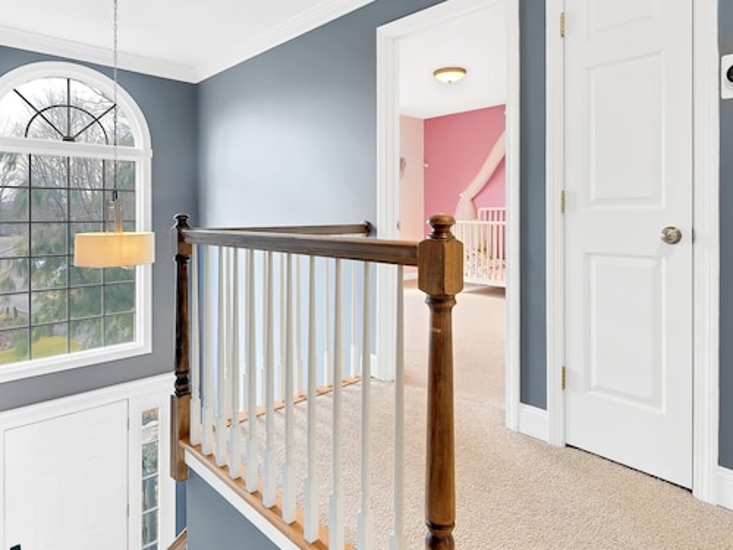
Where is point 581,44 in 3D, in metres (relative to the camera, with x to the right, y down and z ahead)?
(0.87, -0.93, 2.25)

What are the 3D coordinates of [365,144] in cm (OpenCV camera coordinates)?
(-1, -79, 330)

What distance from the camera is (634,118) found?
2.11 m

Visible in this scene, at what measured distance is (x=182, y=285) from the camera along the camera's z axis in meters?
2.26

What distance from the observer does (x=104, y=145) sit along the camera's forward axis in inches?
179

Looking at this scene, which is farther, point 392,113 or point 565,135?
point 392,113

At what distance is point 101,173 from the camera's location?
463cm

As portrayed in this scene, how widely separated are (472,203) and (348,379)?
513 centimetres

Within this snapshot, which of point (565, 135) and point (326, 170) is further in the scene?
point (326, 170)

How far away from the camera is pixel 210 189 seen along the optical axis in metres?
4.94

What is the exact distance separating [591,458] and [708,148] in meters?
1.25

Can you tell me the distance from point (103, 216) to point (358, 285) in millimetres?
2755

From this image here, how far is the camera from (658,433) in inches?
81.2

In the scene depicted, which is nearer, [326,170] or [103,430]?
[326,170]

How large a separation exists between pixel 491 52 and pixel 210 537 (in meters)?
4.45

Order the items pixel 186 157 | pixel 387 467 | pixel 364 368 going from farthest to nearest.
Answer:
pixel 186 157 > pixel 387 467 > pixel 364 368

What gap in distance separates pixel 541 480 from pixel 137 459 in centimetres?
388

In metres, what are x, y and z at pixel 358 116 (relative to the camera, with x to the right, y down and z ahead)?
(-0.05, -0.98, 3.35)

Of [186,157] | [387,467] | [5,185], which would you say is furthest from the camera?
[186,157]

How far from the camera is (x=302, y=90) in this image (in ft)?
12.4

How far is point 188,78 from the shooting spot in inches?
197

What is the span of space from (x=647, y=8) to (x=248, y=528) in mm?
2418

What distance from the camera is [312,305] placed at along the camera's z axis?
66.8 inches
